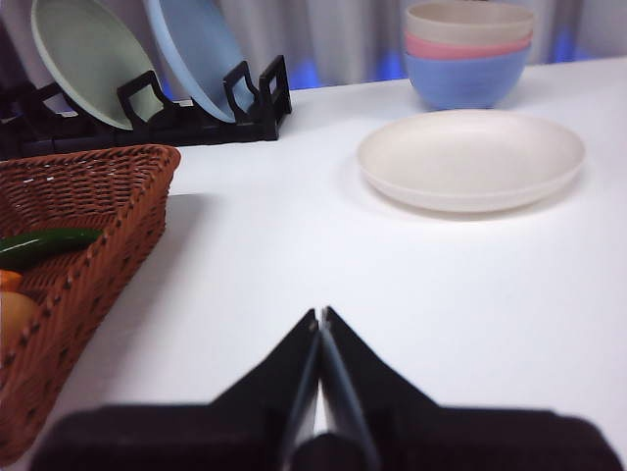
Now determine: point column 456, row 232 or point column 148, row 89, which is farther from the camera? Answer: Point column 148, row 89.
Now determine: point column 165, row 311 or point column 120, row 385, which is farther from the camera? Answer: Point column 165, row 311.
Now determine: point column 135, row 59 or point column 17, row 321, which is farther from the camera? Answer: Point column 135, row 59.
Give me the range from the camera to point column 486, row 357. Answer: ~9.6 in.
